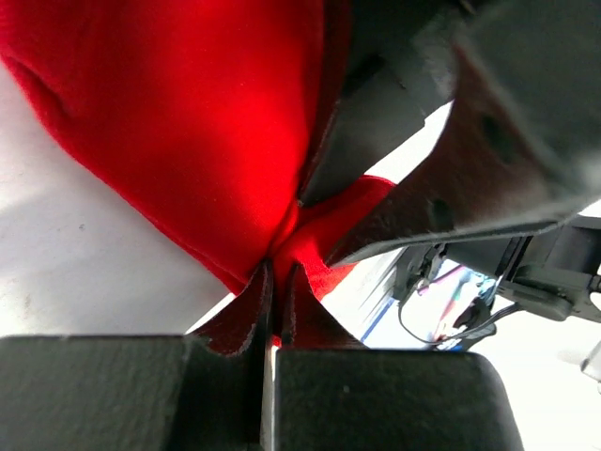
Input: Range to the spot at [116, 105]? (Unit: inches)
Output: 3.3 inches.
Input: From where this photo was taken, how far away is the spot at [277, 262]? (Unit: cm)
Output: It's about 14.2 centimetres away.
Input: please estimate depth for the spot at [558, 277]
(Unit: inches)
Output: It's 11.3 inches away.
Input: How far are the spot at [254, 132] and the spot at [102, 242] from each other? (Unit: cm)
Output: My estimate is 5.5 centimetres.
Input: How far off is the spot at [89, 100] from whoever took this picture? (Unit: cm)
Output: Roughly 7.8 centimetres.
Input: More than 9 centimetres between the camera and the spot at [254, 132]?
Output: yes
